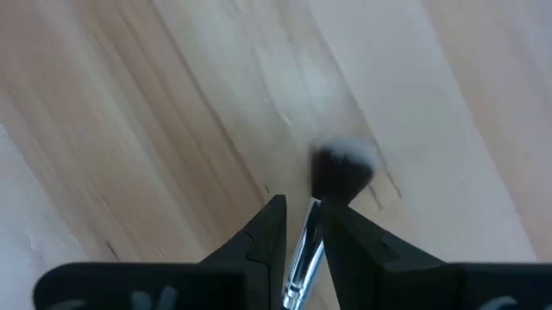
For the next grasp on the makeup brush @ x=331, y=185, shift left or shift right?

right

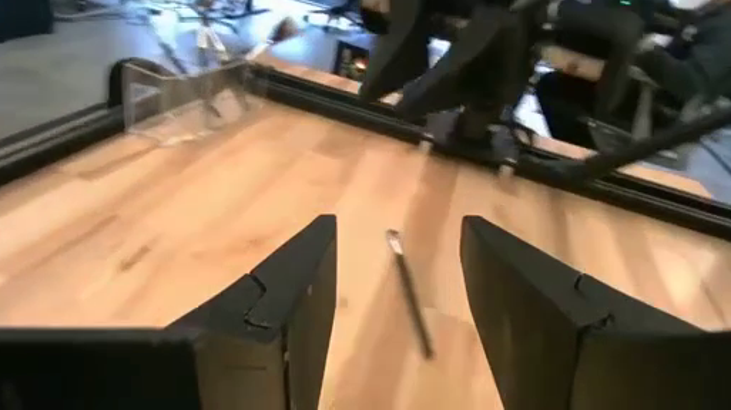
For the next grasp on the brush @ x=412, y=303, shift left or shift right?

right

